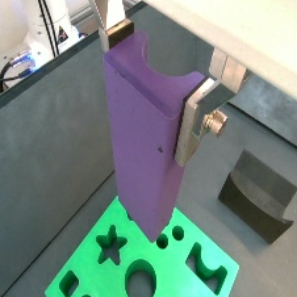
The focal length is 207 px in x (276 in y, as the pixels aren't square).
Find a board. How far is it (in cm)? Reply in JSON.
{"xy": [105, 284], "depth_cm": 33.3}
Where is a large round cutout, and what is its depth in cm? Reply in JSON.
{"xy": [142, 284], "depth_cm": 37.5}
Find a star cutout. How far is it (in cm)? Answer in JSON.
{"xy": [113, 244], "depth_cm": 41.1}
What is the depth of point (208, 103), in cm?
10.8
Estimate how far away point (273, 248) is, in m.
0.404
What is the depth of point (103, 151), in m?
0.472
